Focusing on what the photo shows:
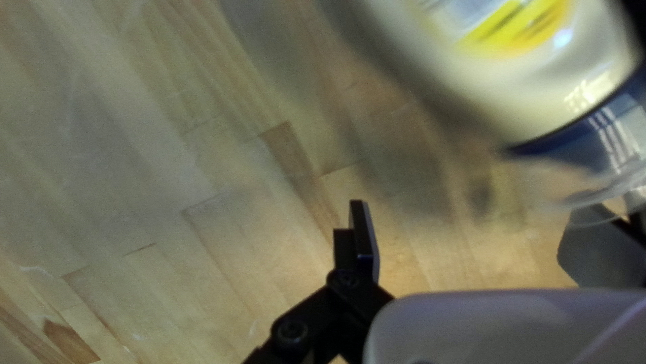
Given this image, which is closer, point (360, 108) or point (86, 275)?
point (360, 108)

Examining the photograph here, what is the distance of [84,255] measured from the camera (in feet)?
0.748

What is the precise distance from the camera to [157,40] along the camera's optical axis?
16.4 centimetres

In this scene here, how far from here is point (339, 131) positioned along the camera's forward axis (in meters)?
0.170

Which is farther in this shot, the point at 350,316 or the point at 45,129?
the point at 45,129

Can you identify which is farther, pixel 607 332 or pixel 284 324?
pixel 284 324

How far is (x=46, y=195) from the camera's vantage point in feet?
0.696

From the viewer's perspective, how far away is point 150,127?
0.602ft

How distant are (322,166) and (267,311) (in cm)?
10.7

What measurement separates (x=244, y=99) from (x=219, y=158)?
0.035 m

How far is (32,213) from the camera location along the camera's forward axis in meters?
0.219

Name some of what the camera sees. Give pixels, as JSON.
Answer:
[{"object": "clear cap", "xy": [622, 145]}, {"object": "cream bottle", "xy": [511, 81]}]

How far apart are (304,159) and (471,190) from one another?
84mm

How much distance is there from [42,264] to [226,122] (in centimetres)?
17.5

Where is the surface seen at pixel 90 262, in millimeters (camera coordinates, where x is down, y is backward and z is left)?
(48, -230, 151)

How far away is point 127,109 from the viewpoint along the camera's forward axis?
0.594ft

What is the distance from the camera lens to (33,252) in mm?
234

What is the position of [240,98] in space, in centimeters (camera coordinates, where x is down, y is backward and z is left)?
(-4.3, -17.0, 3.9)
